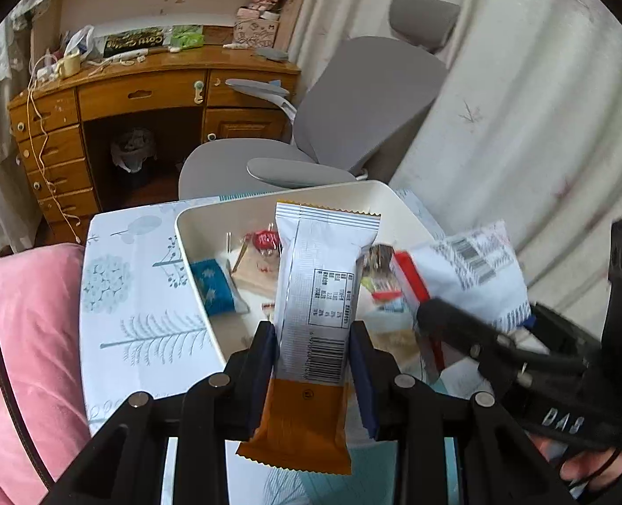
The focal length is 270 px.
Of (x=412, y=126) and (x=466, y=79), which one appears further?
(x=412, y=126)

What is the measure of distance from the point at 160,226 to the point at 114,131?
1.233 m

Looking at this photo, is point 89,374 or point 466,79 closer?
point 89,374

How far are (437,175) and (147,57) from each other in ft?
3.562

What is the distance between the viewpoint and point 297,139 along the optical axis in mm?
945

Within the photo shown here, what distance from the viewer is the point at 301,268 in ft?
0.389

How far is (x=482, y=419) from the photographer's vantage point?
0.184 feet

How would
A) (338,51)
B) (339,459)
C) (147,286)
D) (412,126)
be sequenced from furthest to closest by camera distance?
(338,51) → (412,126) → (147,286) → (339,459)

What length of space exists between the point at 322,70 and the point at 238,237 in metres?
0.798

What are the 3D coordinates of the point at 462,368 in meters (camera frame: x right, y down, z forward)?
(0.235, 0.177, 0.345)

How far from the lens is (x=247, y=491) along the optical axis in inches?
7.29

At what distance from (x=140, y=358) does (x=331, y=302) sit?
0.251 m

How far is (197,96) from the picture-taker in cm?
80.6

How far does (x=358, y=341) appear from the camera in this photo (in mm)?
102

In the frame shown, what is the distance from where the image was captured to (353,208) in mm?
435

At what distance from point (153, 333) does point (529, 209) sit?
0.593m

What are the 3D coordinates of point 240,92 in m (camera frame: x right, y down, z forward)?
(-0.260, -0.596, 0.863)

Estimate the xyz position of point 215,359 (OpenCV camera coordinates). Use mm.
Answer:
(-105, 116, 268)

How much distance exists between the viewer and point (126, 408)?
0.058 m

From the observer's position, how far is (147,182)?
4.179 ft

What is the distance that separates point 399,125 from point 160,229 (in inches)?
20.48

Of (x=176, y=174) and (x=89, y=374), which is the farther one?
(x=176, y=174)

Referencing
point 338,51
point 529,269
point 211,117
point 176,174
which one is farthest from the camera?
point 176,174
